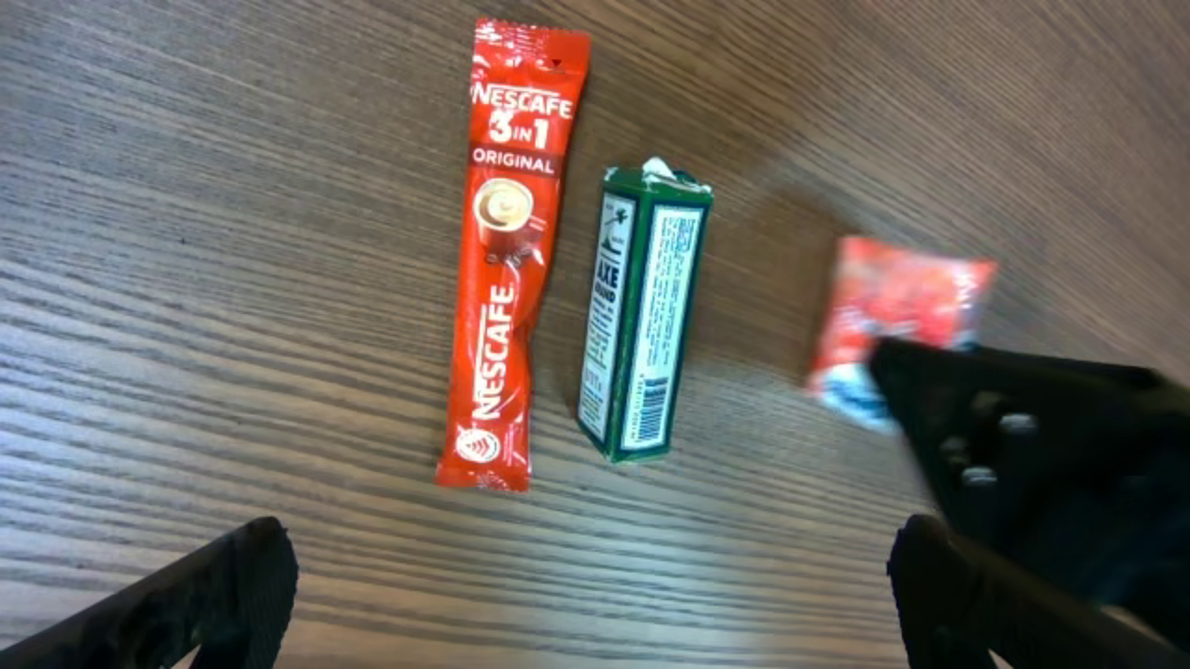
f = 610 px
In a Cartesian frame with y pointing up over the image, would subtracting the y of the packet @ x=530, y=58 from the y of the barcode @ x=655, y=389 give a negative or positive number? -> negative
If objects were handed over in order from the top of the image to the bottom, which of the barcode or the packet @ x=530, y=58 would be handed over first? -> the packet
